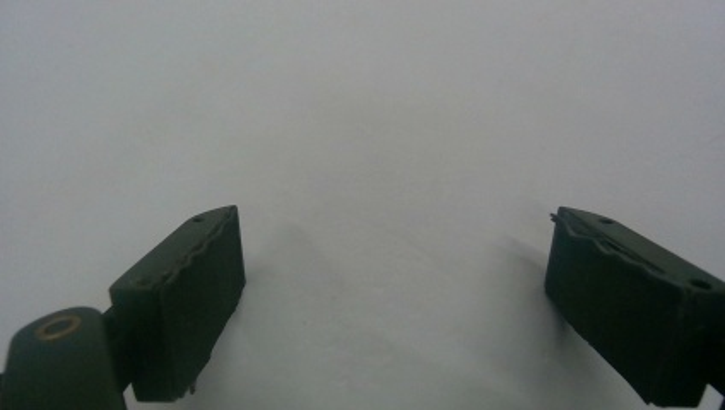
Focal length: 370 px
How much distance separates the camera from point (419,60), in inches?

Approximately 5.6 inches

How far does point (29,74) lie from the point of view of this shot, in inches?

Approximately 5.4 inches

Of point (484,333) and point (607,111), which is a longer way from the camera?

Point (607,111)

